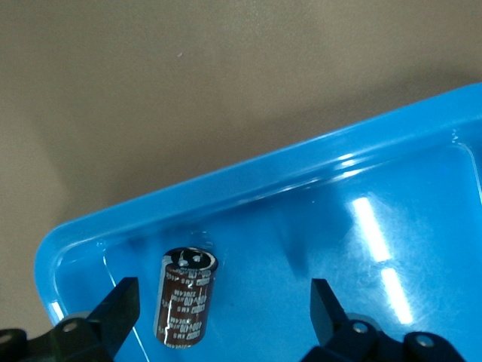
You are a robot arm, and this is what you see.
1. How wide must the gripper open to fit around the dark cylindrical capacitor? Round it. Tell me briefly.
3 centimetres, roughly.
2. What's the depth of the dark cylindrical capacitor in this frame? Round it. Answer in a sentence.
I'd say 15 centimetres.
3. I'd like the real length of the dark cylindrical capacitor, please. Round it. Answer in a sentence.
It's about 5 centimetres long.
